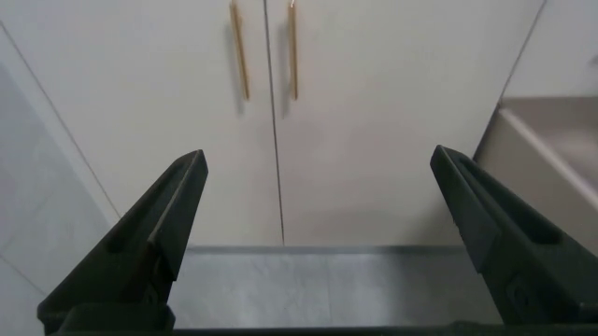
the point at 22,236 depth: 19.5 in
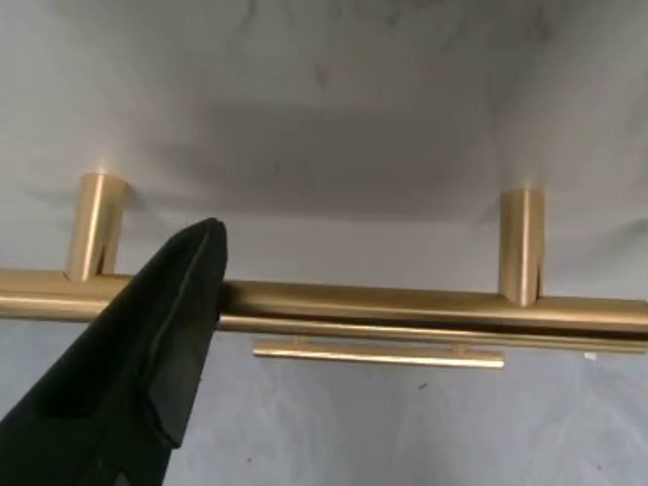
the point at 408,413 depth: 18.6 in
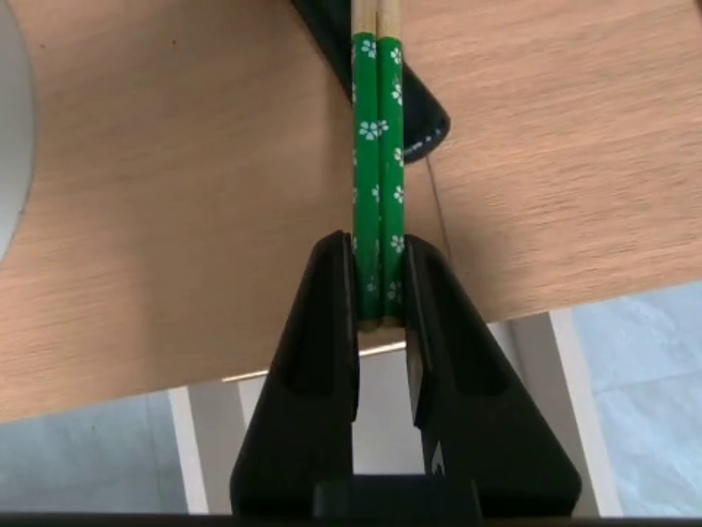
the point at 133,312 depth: 5.7 in
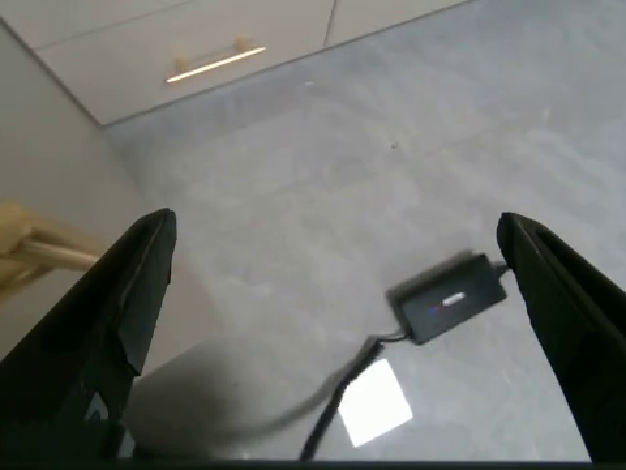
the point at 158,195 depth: 30.0 in
